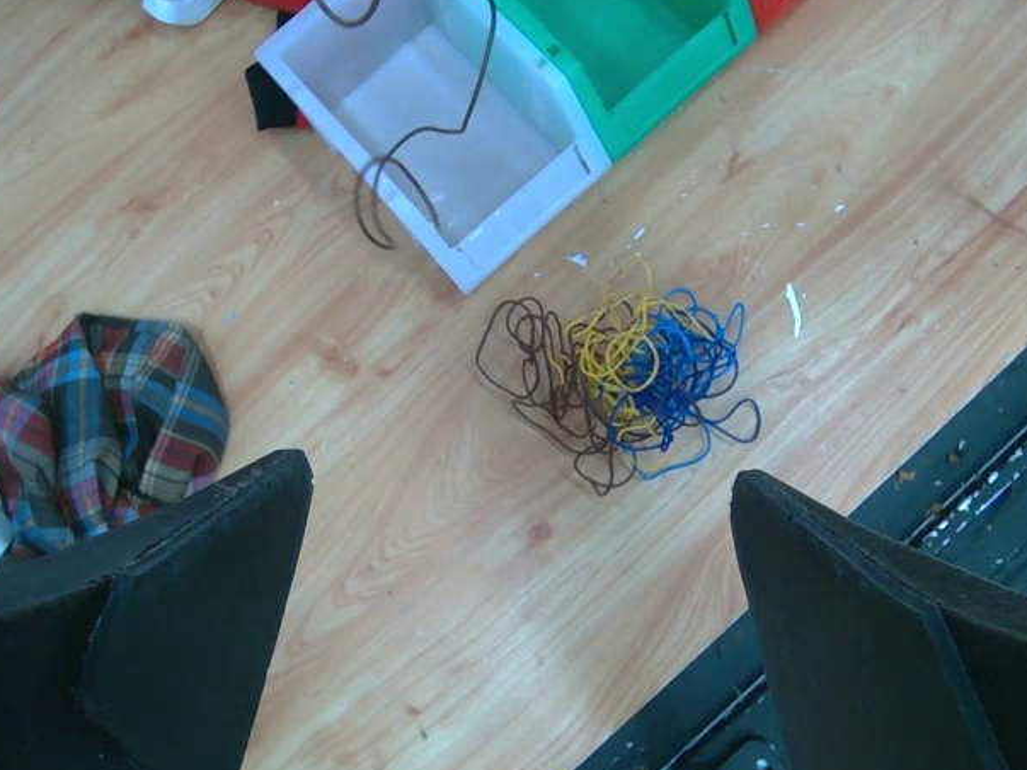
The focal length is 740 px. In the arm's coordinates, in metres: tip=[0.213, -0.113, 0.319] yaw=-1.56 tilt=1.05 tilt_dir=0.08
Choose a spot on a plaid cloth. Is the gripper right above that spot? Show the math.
Plaid cloth: pixel (89, 440)
Spot straight below the gripper: (575, 497)
Offset right in the image ≈ -0.282 m
Offset up in the image ≈ 0.026 m
Image right, in the arm's axes = (cos(yaw), sin(yaw)) = (cos(-1.56), sin(-1.56)) = (0.011, -1.000)
Image up, in the arm's axes = (-sin(yaw), cos(yaw)) = (1.000, 0.011)
Move = offset right × image right + offset up × image up = -0.282 × (0.011, -1.000) + 0.026 × (1.000, 0.011) = (0.023, 0.282) m
Target = tip + move = (0.213, -0.113) + (0.023, 0.282) = (0.236, 0.169) m
Length of the move = √(0.023² + 0.282²) = 0.283 m
Lined up (within 0.02 m)? 0.283 ≥ 0.02, so no
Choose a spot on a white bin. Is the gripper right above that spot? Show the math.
White bin: pixel (373, 79)
Spot straight below the gripper: (575, 497)
Offset right in the image ≈ -0.139 m
Offset up in the image ≈ 0.278 m
Image right, in the arm's axes = (cos(yaw), sin(yaw)) = (cos(-1.56), sin(-1.56)) = (0.011, -1.000)
Image up, in the arm's axes = (-sin(yaw), cos(yaw)) = (1.000, 0.011)
Move = offset right × image right + offset up × image up = -0.139 × (0.011, -1.000) + 0.278 × (1.000, 0.011) = (0.276, 0.142) m
Target = tip + move = (0.213, -0.113) + (0.276, 0.142) = (0.489, 0.029) m
Length of the move = √(0.276² + 0.142²) = 0.310 m
Lined up (within 0.02 m)? 0.310 ≥ 0.02, so no
